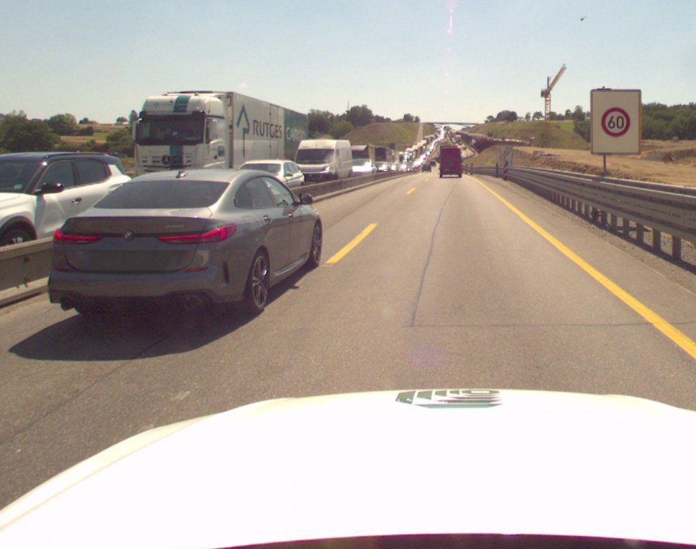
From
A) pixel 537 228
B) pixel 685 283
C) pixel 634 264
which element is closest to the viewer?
pixel 685 283

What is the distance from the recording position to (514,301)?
6660 millimetres

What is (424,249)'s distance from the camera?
34.3 feet

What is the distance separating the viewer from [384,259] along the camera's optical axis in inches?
377

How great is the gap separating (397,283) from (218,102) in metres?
17.6

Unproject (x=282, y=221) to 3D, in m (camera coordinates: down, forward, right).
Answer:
(-0.59, 7.20, -0.69)

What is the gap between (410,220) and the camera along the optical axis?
605 inches

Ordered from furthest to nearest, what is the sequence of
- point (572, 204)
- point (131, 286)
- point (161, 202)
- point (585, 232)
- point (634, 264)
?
point (572, 204) > point (585, 232) > point (634, 264) > point (161, 202) > point (131, 286)

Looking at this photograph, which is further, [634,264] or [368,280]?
[634,264]

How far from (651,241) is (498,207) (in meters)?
7.75

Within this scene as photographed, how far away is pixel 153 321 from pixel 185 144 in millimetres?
18429

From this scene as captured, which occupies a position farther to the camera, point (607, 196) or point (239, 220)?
point (607, 196)

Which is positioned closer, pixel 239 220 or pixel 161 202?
pixel 161 202

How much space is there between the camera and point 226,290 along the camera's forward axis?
224 inches

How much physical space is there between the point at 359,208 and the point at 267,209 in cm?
1205

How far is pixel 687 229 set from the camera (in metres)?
8.41

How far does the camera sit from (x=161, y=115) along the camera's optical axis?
22.4m

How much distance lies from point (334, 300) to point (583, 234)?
7070 millimetres

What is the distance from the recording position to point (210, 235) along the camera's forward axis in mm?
5334

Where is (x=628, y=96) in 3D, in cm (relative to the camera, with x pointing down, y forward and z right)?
(-422, 1438, 692)

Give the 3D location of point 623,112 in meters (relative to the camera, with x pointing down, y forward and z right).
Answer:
(-3.84, 14.48, 6.81)

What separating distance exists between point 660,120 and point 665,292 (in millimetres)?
9480

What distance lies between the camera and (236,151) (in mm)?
25295
